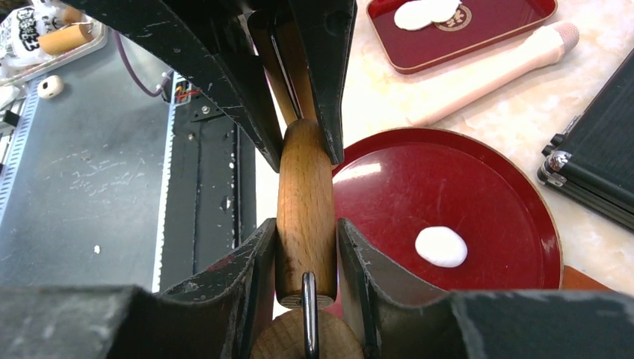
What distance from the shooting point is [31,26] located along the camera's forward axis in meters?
0.699

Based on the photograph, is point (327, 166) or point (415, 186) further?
point (415, 186)

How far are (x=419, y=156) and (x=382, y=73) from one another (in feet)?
0.513

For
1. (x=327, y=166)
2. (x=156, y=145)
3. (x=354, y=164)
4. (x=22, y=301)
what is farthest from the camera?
(x=156, y=145)

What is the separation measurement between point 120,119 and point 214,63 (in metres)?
0.609

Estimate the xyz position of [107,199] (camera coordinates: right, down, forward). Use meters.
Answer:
(-0.355, 0.030, 0.542)

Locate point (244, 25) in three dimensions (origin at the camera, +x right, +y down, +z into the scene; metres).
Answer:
(-0.034, -0.073, 0.150)

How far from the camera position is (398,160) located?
43.6 cm

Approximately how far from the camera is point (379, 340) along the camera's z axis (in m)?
0.068

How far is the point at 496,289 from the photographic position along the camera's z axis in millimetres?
361

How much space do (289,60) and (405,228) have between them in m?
0.301

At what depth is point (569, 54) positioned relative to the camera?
17.03 inches

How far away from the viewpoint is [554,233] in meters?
0.336

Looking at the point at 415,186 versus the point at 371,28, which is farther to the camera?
the point at 371,28

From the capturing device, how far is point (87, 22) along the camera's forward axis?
706mm

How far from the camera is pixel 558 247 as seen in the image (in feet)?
1.078
